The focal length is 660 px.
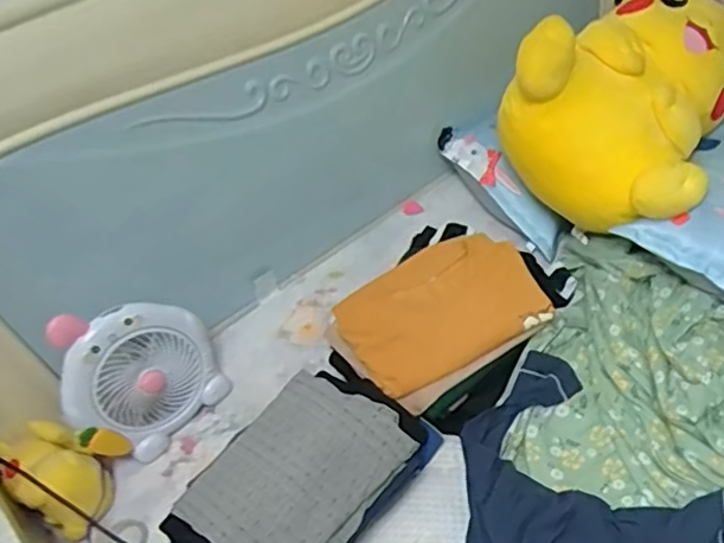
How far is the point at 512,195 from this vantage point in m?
1.538

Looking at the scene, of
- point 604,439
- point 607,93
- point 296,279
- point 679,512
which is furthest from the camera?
point 296,279

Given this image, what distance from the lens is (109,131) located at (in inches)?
46.82

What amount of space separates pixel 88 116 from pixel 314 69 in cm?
41.8

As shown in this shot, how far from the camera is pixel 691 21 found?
4.406 ft

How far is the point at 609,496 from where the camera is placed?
1.049m

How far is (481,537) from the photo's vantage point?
3.412ft

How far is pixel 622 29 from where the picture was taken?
133.1cm

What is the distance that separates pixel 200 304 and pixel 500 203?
2.416 ft

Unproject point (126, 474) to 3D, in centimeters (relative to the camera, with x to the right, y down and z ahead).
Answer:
(-42.3, 37.9, 128.0)

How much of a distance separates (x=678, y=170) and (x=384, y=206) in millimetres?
756

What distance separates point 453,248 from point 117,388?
0.668 m

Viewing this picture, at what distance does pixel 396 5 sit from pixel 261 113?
35.5 centimetres

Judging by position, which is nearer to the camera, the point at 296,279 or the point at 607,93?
the point at 607,93

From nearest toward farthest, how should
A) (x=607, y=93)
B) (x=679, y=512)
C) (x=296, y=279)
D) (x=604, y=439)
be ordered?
(x=679, y=512) → (x=604, y=439) → (x=607, y=93) → (x=296, y=279)

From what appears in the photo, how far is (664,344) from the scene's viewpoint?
1.178 meters

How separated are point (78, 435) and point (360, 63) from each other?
883mm

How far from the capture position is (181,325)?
130.1 centimetres

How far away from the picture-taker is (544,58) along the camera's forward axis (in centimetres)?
123.4

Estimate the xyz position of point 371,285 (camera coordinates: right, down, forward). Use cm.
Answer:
(2.6, 3.0, 132.9)

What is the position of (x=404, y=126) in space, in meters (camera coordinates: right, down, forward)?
(0.111, -0.334, 1.597)

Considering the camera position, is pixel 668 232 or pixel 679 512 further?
pixel 668 232

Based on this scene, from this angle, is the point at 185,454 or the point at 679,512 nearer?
the point at 679,512
